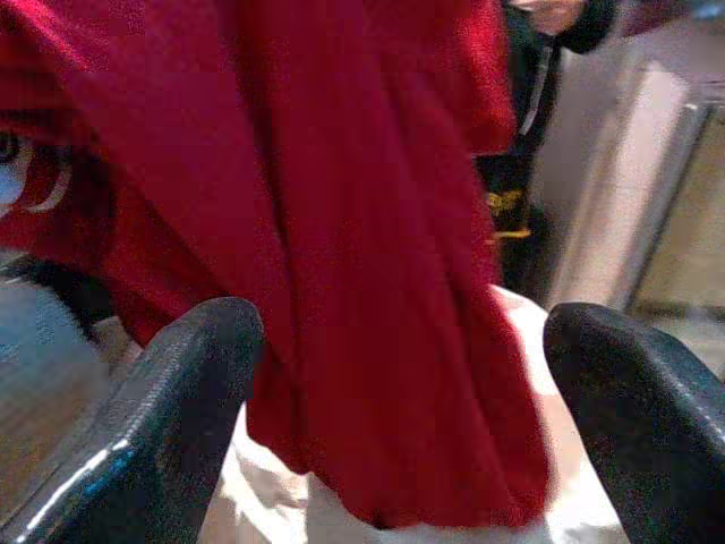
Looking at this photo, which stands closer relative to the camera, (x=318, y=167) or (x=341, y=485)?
(x=318, y=167)

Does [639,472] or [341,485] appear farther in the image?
[341,485]

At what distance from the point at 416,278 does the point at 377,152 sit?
48mm

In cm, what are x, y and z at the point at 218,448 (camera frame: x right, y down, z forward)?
(-2.5, 2.9, 7.8)

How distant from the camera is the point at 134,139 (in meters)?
0.134

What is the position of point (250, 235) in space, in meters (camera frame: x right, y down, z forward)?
(-0.040, -0.015, 0.158)

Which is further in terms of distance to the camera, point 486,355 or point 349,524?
point 349,524

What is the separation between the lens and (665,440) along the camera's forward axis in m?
0.067

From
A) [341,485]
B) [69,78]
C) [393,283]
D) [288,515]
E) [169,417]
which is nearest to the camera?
[169,417]

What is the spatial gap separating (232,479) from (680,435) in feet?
1.248

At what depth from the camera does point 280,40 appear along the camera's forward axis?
5.33 inches

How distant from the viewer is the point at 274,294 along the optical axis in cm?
16.9

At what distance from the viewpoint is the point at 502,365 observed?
0.663ft

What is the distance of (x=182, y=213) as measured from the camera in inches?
5.83

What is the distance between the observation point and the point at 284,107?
0.144 metres

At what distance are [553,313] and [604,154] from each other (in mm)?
1029

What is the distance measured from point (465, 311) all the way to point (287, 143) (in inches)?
3.79

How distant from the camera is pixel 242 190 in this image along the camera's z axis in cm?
15.2

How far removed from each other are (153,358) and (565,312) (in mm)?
76

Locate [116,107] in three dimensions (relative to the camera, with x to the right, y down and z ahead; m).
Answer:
(-0.071, -0.049, 0.129)

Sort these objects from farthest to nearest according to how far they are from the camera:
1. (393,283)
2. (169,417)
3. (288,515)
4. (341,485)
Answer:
(288,515) → (341,485) → (393,283) → (169,417)

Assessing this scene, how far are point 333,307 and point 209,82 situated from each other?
8.9 cm

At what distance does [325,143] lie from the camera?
0.493 feet
